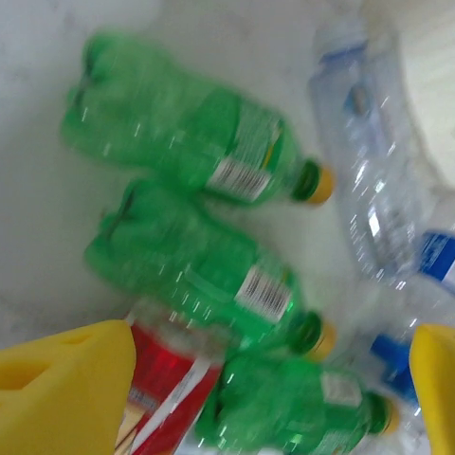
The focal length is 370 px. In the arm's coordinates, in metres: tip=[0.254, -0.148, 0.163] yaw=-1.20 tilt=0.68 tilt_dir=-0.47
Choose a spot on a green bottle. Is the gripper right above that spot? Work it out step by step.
Green bottle: at (294, 403)
Where the gripper would land: (165, 270)
Error right in the image ~ 0.074 m
Error up in the image ~ -0.088 m
Image right, in the arm's axes = (cos(yaw), sin(yaw)) = (cos(-1.20), sin(-1.20)) = (0.362, -0.932)
Image up, in the arm's axes = (-sin(yaw), cos(yaw)) = (0.932, 0.362)
Move = error right * image right + error up * image up = 0.074 * (0.362, -0.932) + (-0.088) * (0.932, 0.362) = (-0.055, -0.101) m
Goal = tip + move = (0.254, -0.148) + (-0.055, -0.101) = (0.199, -0.249) m
Distance to move = sqrt((-0.055)**2 + (-0.101)**2) = 0.115 m
Lined up (within 0.02 m)? 0.115 >= 0.02, so no
